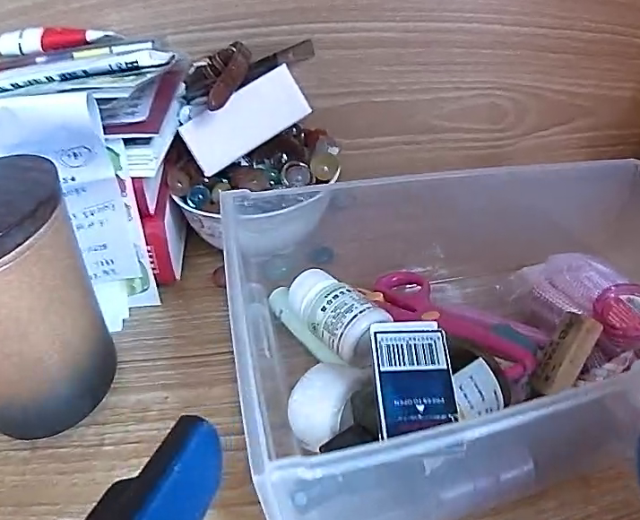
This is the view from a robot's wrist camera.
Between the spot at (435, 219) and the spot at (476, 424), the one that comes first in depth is the spot at (476, 424).
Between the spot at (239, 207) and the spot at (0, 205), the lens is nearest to the spot at (0, 205).
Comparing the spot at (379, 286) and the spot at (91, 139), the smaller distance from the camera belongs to the spot at (91, 139).
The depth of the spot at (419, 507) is 19 cm.
